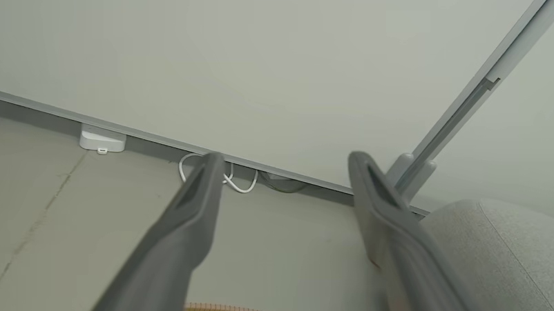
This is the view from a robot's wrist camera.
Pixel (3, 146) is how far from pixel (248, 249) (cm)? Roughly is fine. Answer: 53 cm.
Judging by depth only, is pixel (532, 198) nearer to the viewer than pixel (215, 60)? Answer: No.
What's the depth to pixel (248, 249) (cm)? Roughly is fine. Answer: 73 cm.
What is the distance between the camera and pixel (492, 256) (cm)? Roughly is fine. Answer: 51 cm.
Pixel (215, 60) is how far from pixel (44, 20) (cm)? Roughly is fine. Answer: 31 cm.
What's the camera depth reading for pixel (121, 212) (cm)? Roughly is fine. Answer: 68 cm.
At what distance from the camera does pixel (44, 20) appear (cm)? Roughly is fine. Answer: 60 cm.
